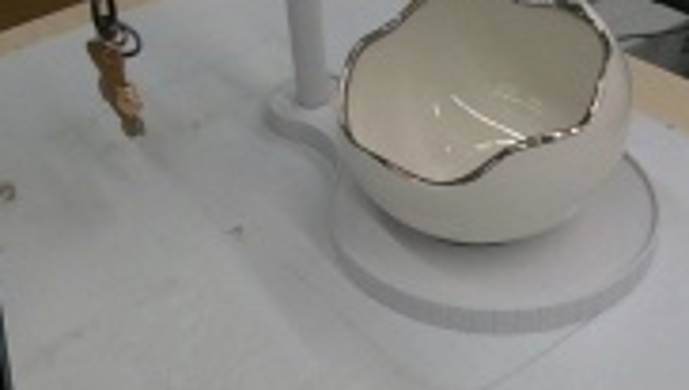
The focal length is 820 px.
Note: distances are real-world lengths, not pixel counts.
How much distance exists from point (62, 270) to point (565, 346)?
259 millimetres

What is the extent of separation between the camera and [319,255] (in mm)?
427

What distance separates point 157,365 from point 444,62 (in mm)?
207

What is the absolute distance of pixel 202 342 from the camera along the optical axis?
38.1 cm

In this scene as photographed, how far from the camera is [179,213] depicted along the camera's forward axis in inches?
18.24

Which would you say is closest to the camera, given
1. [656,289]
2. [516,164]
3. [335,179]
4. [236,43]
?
[516,164]

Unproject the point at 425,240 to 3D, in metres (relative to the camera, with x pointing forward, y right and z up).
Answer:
(0.407, 0.040, -0.023)

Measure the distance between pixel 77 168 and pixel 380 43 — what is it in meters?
0.212

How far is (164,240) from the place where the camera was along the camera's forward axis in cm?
44.6

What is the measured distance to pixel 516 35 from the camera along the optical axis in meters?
0.413

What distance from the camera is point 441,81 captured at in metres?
0.426

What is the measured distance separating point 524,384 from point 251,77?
0.316 metres

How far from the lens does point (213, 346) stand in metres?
0.379

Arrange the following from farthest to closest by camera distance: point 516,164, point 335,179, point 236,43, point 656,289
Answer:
point 236,43 → point 335,179 → point 656,289 → point 516,164

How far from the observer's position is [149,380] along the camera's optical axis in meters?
0.365

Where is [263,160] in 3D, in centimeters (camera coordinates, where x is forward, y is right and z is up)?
(49.8, -4.9, 2.0)

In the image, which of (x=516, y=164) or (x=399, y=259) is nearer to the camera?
(x=516, y=164)

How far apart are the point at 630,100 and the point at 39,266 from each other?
30.7cm

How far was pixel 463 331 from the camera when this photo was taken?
376 mm

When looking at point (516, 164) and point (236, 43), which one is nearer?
point (516, 164)

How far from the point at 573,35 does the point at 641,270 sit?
0.374 feet

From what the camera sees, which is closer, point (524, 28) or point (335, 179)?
point (524, 28)

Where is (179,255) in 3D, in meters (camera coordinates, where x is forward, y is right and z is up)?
(0.435, -0.088, -0.033)
